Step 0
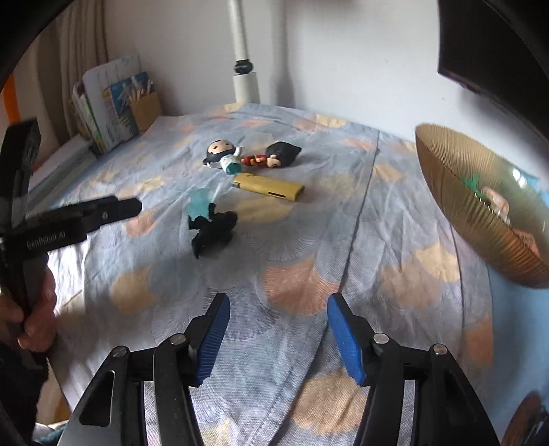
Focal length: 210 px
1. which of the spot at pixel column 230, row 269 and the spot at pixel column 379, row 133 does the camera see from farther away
The spot at pixel column 379, row 133 is the farther one.
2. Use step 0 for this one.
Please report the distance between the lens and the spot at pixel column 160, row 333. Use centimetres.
The spot at pixel column 160, row 333 sits about 12.4 centimeters away.
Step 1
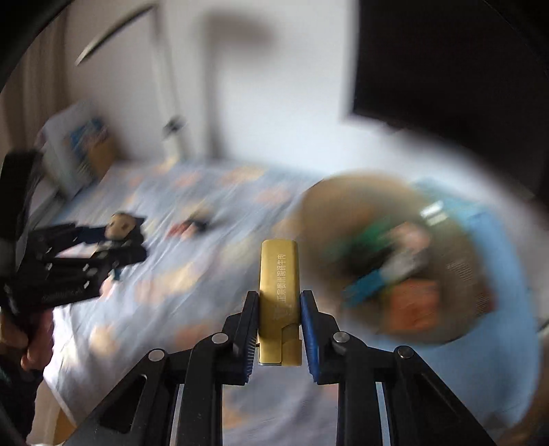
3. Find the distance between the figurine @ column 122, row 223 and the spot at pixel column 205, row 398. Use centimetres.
16.4 centimeters
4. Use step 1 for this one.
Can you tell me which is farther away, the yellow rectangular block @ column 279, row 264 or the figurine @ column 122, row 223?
It's the figurine.
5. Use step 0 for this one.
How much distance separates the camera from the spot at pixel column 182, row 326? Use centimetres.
Somewhere near 12.8 centimeters.
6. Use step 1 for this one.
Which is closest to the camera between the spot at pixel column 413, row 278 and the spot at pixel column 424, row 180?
Pretty sure it's the spot at pixel column 413, row 278.
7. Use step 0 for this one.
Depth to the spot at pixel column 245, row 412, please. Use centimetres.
Maybe 8.9 centimeters.
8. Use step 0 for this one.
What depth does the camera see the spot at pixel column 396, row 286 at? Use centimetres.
Close to 13.6 centimeters.
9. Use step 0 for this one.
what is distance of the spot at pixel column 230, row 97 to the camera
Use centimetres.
About 42.3 centimeters.
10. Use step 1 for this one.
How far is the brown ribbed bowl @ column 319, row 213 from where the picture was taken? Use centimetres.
Somewhere near 28.9 centimeters.
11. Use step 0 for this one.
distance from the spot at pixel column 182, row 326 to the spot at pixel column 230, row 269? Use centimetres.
Close to 5.7 centimeters.
